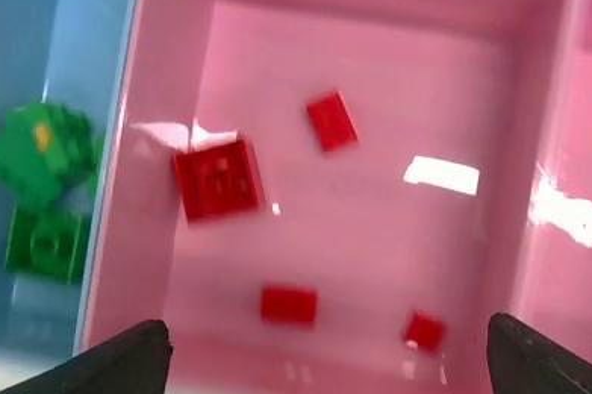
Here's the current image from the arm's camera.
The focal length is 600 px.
If the small red brick seen at (x=424, y=332) rolls and bumps the small red lego seen at (x=330, y=118), does the small red lego seen at (x=330, y=118) get pushed left or right as the camera sees it?
Answer: left
If the small red lego seen at (x=330, y=118) and the small red brick seen at (x=424, y=332) exchange spots in this image, where does the small red lego seen at (x=330, y=118) sit relative to the small red brick seen at (x=424, y=332), left or right?
Answer: right
If this photo were flipped left-to-right, on which side would the green lego seen at (x=47, y=240) appear, left or right?
Answer: right
